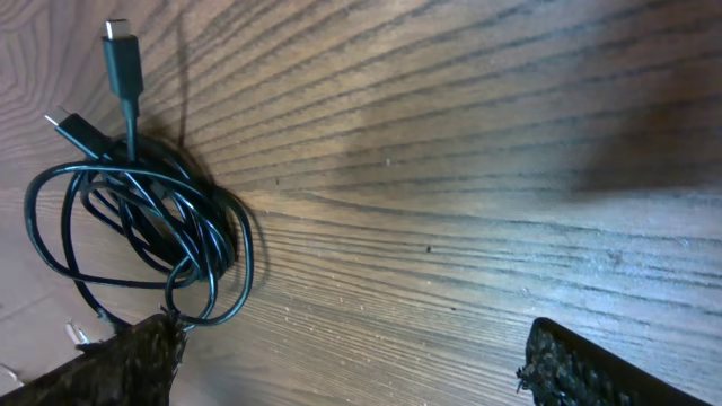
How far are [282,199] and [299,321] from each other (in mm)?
93

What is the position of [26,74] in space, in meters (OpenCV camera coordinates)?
(-0.249, -0.095, 0.272)

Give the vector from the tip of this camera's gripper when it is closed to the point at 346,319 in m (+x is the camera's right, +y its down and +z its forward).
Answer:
(-0.006, 0.031, 0.108)

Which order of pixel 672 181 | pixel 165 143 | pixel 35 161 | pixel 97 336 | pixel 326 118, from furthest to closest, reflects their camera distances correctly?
pixel 97 336
pixel 35 161
pixel 165 143
pixel 326 118
pixel 672 181

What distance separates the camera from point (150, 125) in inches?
8.39

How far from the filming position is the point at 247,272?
221mm

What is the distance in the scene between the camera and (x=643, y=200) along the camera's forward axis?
0.326ft

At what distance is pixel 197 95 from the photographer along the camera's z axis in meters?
0.177

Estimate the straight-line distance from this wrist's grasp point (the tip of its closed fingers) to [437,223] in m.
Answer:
0.060

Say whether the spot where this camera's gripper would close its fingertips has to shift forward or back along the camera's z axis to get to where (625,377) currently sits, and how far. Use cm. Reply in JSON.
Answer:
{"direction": "back", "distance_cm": 3.1}

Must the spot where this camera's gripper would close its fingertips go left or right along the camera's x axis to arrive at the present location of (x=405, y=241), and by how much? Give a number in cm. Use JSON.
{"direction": "right", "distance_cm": 2.0}

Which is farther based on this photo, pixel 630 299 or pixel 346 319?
pixel 346 319

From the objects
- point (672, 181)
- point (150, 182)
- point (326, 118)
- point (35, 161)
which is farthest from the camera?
point (35, 161)

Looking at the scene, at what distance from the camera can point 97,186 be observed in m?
0.207

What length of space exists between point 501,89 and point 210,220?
0.534 feet

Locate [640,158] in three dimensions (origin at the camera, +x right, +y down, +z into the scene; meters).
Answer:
(0.074, -0.011, 0.095)

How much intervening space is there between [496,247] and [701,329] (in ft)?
0.200

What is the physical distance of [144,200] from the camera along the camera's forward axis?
0.200 metres

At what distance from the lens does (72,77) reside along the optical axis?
0.772 ft

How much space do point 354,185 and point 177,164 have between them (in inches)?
4.22

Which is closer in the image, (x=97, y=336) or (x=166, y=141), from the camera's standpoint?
(x=166, y=141)

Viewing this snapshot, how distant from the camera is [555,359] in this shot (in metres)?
0.082

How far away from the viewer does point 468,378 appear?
173 millimetres

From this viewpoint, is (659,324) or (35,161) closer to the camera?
(659,324)

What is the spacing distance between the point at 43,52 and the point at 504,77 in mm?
293

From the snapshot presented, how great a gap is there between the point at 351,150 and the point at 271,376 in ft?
0.785

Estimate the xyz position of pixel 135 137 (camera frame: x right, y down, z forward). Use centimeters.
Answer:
(-10.6, -3.1, 17.3)
